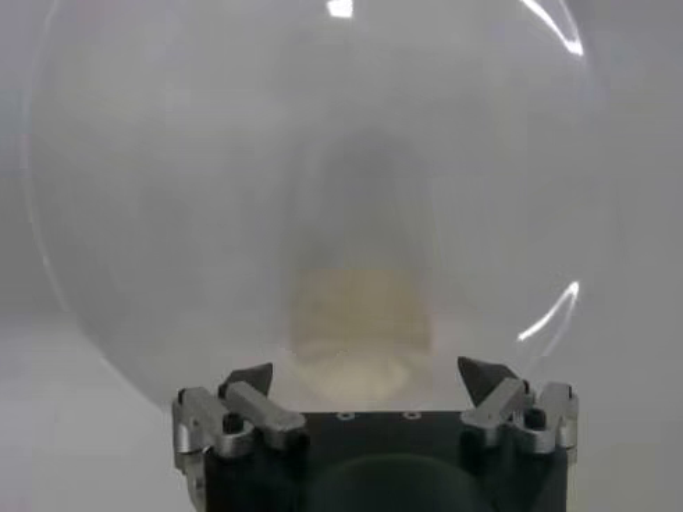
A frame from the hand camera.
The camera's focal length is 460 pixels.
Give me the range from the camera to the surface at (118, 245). 232 mm
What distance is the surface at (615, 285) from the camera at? 312 mm
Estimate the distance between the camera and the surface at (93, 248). 227 mm
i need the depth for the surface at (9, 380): 229 mm
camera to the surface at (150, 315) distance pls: 238 mm
